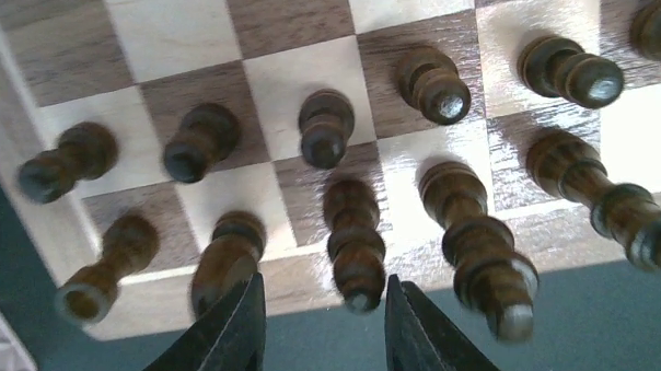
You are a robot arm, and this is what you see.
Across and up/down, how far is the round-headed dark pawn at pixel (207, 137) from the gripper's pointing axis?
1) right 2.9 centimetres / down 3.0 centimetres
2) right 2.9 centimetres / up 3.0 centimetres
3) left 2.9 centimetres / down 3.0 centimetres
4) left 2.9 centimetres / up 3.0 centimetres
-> 4) left 2.9 centimetres / up 3.0 centimetres
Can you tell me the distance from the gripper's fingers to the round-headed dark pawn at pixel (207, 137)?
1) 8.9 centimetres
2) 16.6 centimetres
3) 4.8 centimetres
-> 3) 4.8 centimetres
